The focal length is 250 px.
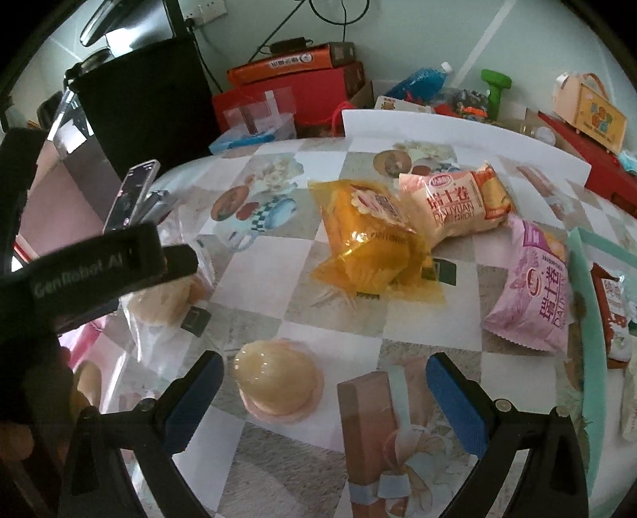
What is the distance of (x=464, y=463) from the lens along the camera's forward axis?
0.08 metres

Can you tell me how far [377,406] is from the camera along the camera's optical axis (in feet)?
0.37

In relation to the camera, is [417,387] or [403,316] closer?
[417,387]

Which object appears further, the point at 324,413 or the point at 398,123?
the point at 398,123

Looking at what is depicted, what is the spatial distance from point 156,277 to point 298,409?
0.307 feet

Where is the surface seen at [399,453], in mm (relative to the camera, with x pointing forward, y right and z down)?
(95, 38, 85)

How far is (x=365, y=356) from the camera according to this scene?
0.13 meters

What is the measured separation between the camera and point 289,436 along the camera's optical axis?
109 mm

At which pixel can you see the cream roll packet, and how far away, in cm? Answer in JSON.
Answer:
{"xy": [458, 203], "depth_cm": 14.2}

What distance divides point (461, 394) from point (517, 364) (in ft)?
0.25

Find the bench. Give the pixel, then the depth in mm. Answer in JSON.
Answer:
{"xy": [319, 319], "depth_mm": 146}

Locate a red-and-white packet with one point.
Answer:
(615, 307)

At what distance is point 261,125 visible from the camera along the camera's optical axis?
1.182 ft

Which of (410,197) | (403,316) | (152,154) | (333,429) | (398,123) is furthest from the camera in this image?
(152,154)

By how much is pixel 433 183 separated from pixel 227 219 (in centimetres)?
18.2

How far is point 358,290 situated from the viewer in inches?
5.36

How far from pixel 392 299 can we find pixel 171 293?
148 millimetres

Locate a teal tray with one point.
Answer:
[593,319]

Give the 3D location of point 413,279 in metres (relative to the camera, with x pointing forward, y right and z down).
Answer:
(0.143, 0.056, -0.001)

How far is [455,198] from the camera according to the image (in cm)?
14.2

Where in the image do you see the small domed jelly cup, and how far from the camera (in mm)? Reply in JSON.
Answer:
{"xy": [279, 383], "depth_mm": 96}

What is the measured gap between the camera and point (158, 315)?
0.484ft
